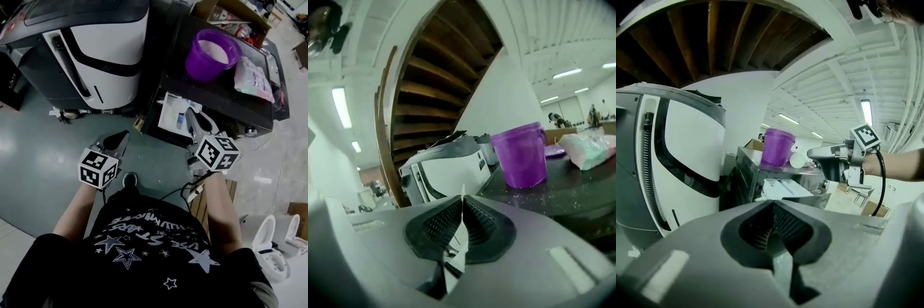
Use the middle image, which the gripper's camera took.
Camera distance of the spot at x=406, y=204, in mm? 1148 mm
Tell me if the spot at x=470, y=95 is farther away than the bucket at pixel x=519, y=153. Yes
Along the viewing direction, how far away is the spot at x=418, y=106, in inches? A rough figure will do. 44 in
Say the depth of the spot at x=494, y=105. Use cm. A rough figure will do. 136 cm
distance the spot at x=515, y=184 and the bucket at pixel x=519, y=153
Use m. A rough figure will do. 0.10 m
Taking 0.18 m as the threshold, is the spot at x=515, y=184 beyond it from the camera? Yes
